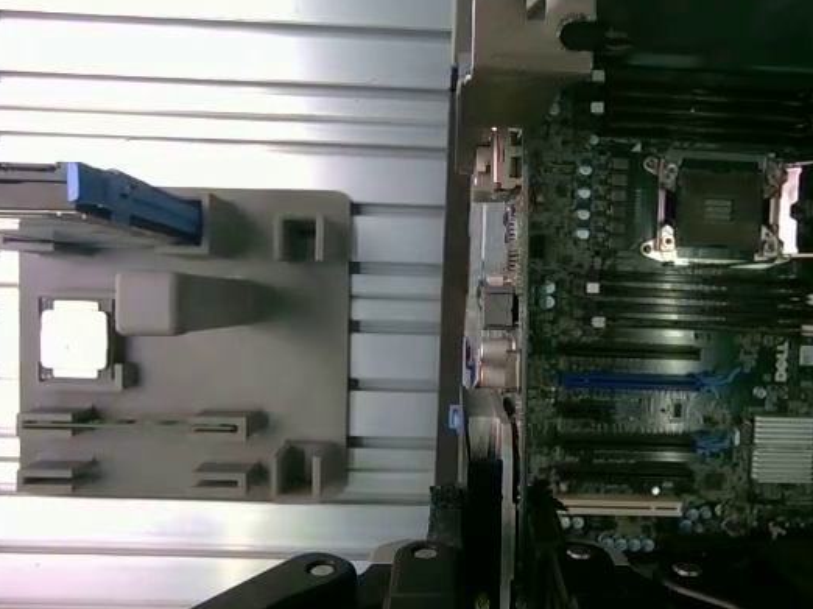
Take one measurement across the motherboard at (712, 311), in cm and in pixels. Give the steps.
True span ≈ 30.3 cm
Endpoints: (699, 537), (726, 80)
Span in pixels = √((726 − 699)² + (537 − 80)²) = 458 px
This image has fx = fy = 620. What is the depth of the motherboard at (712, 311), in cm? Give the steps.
Depth = focal length × true span / span in pixels = 620 × 30.3 / 458 = 41.0 cm
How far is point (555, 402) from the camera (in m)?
0.407
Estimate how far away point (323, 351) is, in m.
0.416
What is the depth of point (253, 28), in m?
0.413
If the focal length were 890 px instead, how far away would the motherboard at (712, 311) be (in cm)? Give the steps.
Depth = focal length × true span / span in pixels = 890 × 30.3 / 458 = 58.9 cm
